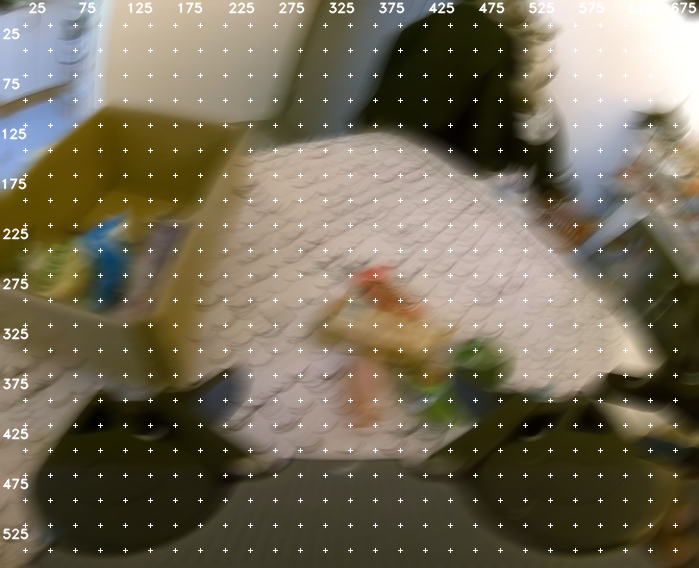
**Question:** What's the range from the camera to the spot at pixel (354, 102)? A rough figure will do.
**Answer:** 115 cm

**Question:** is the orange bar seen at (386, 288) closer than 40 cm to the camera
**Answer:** yes

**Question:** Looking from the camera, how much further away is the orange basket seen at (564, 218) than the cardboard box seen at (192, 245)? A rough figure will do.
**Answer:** 38 cm

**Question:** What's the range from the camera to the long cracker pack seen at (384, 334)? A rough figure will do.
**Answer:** 22 cm

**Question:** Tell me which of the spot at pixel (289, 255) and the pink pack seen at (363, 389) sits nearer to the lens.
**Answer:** the pink pack seen at (363, 389)

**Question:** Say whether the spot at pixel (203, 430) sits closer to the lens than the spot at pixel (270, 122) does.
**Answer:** yes

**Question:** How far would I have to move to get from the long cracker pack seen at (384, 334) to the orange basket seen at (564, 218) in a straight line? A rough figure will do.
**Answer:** 55 cm

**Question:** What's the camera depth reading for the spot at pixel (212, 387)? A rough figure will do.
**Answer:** 10 cm

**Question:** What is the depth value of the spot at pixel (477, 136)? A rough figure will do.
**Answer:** 53 cm

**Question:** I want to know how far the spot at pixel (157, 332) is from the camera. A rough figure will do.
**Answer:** 12 cm

